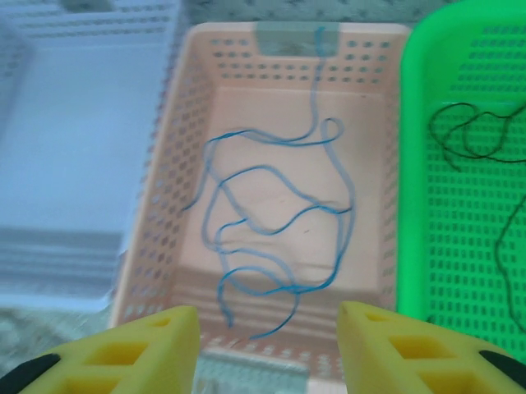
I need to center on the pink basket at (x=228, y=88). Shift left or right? left
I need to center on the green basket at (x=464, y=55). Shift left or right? right
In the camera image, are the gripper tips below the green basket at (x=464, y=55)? yes
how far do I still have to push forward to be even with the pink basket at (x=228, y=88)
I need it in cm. around 32.2 cm
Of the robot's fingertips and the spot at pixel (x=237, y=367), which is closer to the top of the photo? the robot's fingertips
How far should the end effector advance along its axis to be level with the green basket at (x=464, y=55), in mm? around 241 mm
